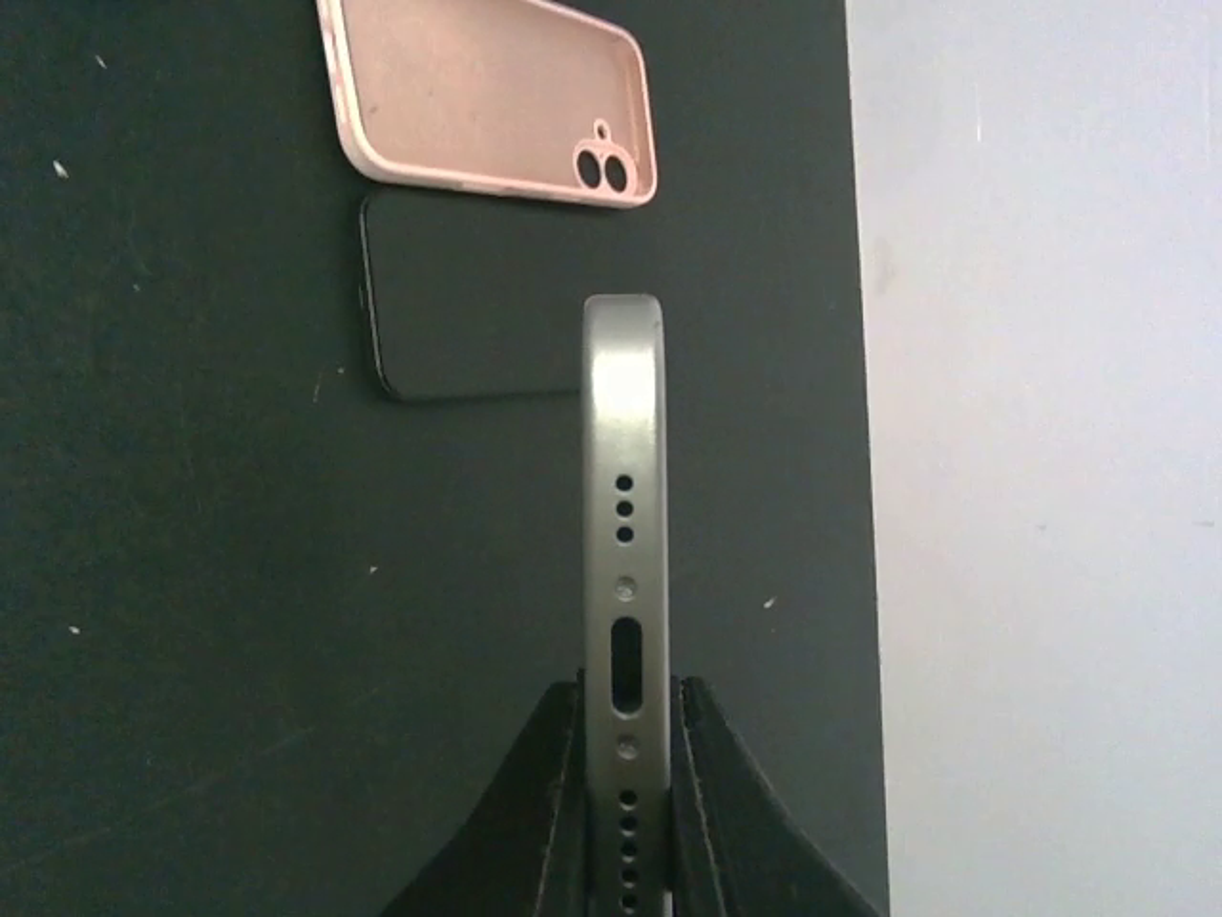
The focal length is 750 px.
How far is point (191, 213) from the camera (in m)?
0.21
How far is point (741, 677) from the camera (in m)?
0.40
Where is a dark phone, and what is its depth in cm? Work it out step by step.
Location: (482, 281)
Opposite edges: (506, 199), (506, 394)
Size in the image = 394 − 199 = 195 px
Actual size ≈ 7.4 cm
Depth = focal length × actual size / size in the image = 750 × 7.4 / 195 = 28.5 cm
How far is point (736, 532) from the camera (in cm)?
40.0
